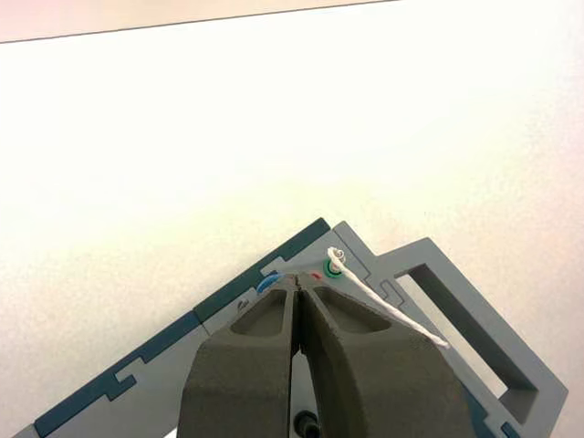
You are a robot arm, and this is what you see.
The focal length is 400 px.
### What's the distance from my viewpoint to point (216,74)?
~39.1 cm

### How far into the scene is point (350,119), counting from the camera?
~38.7 cm

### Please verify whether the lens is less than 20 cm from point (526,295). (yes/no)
no

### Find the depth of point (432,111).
~39.9 cm

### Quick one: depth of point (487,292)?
~33.8 cm

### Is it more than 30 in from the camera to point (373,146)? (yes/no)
no

